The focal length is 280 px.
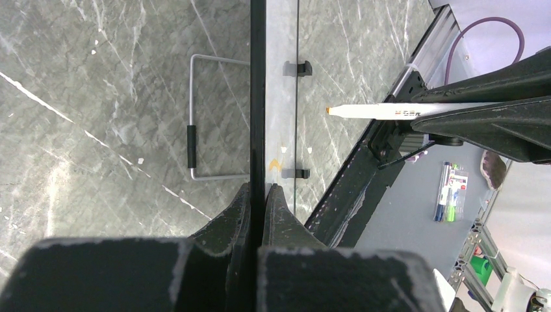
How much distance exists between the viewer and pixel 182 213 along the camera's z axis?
350 millimetres

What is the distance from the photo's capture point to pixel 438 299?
0.031 meters

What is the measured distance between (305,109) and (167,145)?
0.211 m

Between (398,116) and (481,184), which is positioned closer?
(398,116)

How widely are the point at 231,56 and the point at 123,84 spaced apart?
135mm

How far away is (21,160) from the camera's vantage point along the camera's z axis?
26.4cm

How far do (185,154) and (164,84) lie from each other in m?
0.086

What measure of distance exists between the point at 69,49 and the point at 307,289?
1.123ft

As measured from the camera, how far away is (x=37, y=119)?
267 millimetres

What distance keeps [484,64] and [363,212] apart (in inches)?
19.79

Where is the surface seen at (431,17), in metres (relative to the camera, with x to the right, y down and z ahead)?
(0.333, -0.297, 0.589)

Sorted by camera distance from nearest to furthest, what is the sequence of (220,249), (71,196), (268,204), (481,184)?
(220,249) → (268,204) → (71,196) → (481,184)

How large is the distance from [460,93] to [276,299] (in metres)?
0.172

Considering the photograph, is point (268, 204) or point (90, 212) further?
point (90, 212)

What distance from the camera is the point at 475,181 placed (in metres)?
0.754

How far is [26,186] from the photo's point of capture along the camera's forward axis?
26.7 centimetres

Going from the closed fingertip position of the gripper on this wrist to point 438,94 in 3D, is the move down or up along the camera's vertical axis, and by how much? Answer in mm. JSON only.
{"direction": "up", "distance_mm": 54}

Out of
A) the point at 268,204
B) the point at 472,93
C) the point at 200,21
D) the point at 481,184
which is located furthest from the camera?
the point at 481,184

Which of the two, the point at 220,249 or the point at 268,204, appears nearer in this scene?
the point at 220,249

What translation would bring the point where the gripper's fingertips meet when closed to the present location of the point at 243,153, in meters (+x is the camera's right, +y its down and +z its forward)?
(-0.037, -0.024, 0.237)

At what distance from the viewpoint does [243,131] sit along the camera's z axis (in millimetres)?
383

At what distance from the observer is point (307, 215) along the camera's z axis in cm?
45.5

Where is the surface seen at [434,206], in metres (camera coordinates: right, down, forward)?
(0.375, 0.114, 0.655)

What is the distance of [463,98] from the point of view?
0.524ft

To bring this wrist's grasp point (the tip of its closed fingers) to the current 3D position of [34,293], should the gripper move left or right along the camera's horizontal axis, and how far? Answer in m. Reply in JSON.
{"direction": "left", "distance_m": 0.020}

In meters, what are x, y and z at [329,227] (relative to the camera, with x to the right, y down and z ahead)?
(0.095, 0.120, 0.482)

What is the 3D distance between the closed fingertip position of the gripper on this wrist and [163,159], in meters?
0.222
